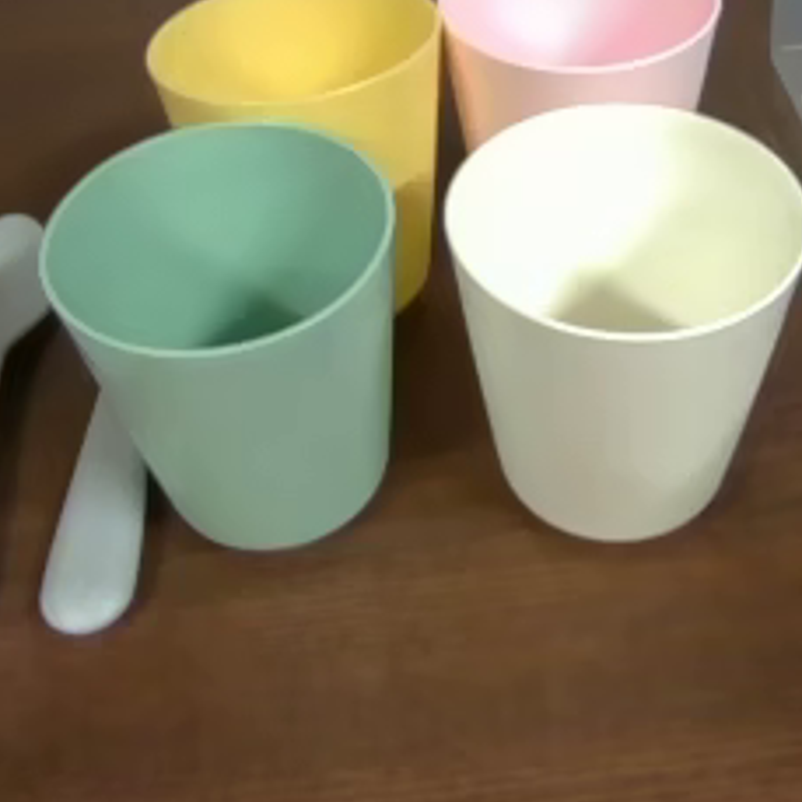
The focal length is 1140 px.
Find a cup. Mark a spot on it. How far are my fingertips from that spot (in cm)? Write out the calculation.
Where the fingertips would meet: pixel (458, 682), depth ~ 9.5 cm
Cup: pixel (222, 239), depth ~ 27.9 cm
Forward = object depth - fingertip depth = 27.9 - 9.5 = 18.4 cm
Right of the fingertips ~ -6.0 cm
Down from the fingertips ~ -4.4 cm
Straight-line distance = sqrt(forward**2 + right**2 + down**2) = sqrt(18.4**2 + (-6.0)**2 + (-4.4)**2) = 19.8 cm
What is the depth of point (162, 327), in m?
0.28
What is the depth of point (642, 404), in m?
0.23
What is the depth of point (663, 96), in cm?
29.0
